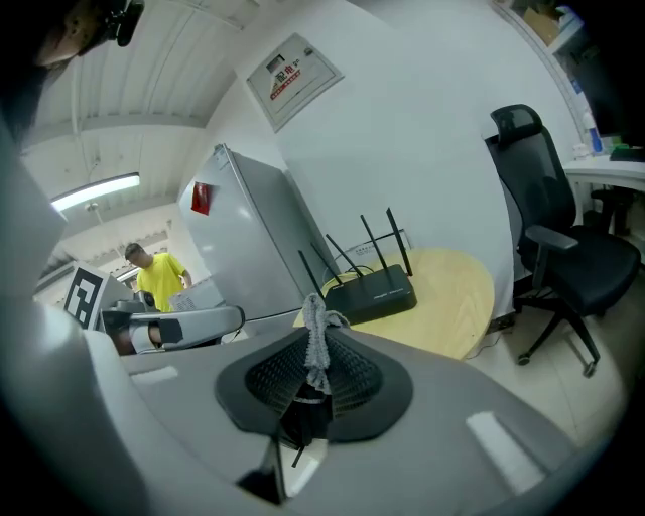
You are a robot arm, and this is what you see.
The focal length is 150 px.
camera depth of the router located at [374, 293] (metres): 0.35
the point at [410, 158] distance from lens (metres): 0.51
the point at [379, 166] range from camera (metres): 0.57
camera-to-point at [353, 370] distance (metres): 0.07
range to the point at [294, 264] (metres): 0.72
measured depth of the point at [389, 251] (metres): 0.67
